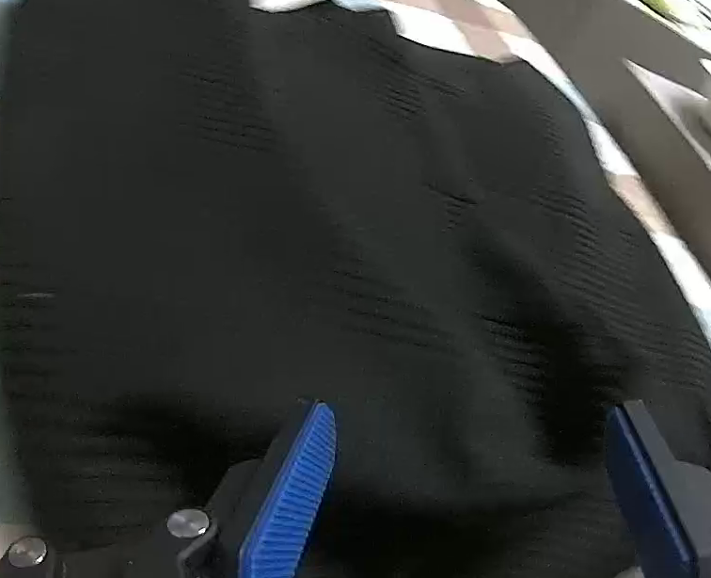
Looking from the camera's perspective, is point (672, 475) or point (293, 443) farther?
point (293, 443)

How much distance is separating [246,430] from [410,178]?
181 millimetres

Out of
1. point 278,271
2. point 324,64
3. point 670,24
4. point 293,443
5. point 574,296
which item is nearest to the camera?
point 293,443

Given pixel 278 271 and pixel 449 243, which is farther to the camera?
pixel 449 243

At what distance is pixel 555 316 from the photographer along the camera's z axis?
0.888 ft

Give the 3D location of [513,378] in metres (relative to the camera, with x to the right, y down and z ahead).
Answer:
(0.069, 0.040, 0.250)

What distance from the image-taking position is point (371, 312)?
0.753ft

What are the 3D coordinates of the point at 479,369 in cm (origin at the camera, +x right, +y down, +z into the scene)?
(5.0, 3.3, 23.5)

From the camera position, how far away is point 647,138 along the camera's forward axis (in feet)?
1.560

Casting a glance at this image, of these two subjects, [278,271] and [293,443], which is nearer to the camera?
[293,443]

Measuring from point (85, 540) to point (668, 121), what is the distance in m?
0.526

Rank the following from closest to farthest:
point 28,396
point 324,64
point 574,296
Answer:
point 28,396 < point 574,296 < point 324,64

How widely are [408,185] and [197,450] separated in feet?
0.616

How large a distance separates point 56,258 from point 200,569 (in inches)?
6.11

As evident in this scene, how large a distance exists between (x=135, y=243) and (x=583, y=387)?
0.666 feet

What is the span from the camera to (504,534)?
199 millimetres

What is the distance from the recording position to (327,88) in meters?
0.337

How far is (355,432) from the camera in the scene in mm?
196

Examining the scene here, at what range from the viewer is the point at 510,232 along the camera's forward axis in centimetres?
30.7

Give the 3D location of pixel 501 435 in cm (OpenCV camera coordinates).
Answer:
(5.7, 5.9, 22.1)

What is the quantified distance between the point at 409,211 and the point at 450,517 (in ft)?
0.518

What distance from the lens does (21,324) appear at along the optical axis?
17.4 cm

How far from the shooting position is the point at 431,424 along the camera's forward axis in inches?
8.30
